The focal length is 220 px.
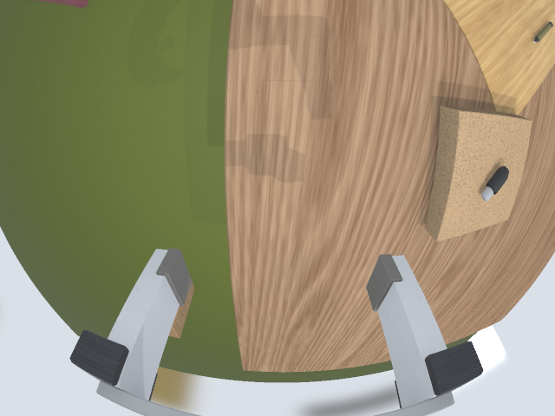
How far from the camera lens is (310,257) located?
9.46 inches

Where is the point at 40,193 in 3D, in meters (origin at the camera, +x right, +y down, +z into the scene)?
(-2.153, -0.130, 1.175)

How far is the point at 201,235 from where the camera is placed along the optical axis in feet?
4.50

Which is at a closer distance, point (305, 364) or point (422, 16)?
point (422, 16)

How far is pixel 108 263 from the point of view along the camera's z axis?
1.55m

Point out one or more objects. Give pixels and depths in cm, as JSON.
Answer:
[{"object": "box", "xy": [473, 167], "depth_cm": 15.0}, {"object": "plug", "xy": [495, 183], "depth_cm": 14.4}]

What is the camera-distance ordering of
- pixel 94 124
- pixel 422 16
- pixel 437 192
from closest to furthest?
pixel 422 16 → pixel 437 192 → pixel 94 124

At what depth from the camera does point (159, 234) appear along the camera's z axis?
137.3cm

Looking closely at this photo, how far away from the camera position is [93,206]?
125.4 cm

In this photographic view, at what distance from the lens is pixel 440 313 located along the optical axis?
342 millimetres

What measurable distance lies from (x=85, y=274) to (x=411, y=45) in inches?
110.20

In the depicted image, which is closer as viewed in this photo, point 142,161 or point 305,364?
point 305,364

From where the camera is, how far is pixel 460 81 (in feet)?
0.45

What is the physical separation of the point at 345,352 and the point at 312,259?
0.31 m

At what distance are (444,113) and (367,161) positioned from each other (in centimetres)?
9.0

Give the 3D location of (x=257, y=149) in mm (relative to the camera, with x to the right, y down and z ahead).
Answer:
(-16, -48, 178)

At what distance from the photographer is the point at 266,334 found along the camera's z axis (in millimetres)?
334

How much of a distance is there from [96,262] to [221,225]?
1.43 meters
